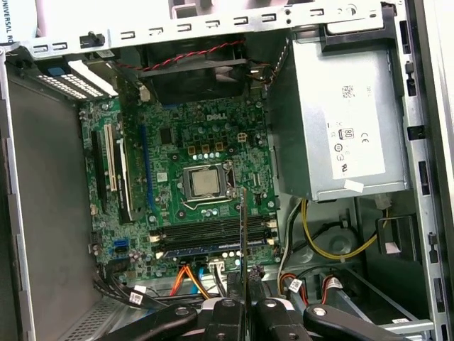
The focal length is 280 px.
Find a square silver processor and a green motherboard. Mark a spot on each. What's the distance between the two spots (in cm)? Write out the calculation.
Square silver processor: pixel (207, 182), depth ~ 36.4 cm
Green motherboard: pixel (186, 160), depth ~ 37.0 cm
Offset across the image ~ 4.0 cm
Depth offset = 37.0 - 36.4 = 0.6 cm
Distance = sqrt(offset across the image**2 + depth offset**2) = sqrt(4.0**2 + 0.6**2) = 4.0 cm
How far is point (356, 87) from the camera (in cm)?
22.9
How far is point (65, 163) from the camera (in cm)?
33.2
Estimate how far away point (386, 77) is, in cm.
22.8
